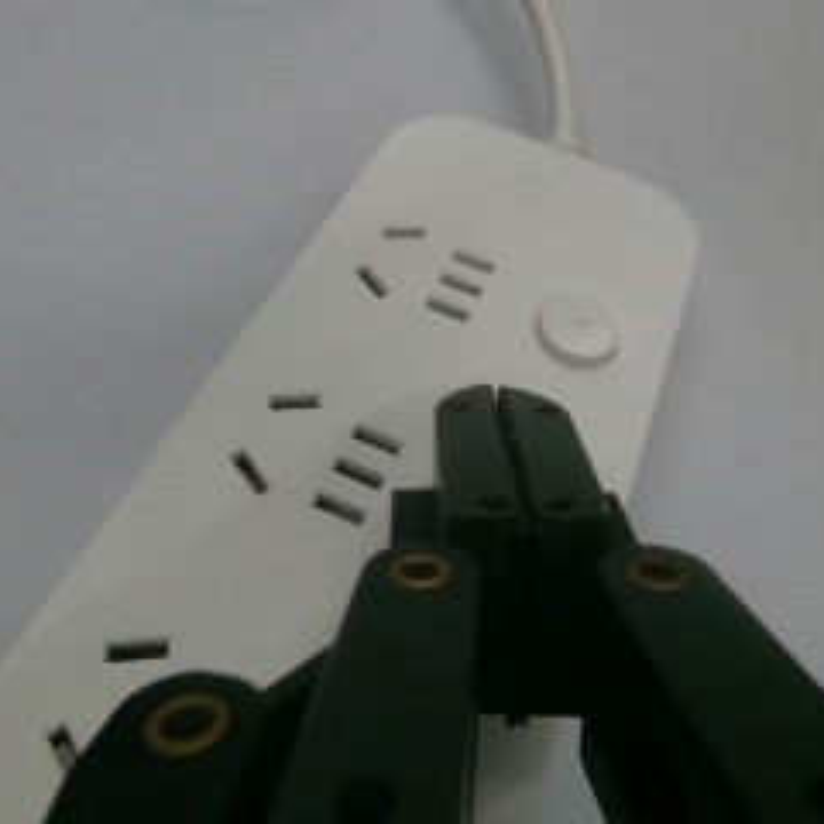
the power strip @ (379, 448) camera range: 0.114 m
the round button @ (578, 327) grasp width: 0.014 m
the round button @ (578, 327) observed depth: 0.127 m
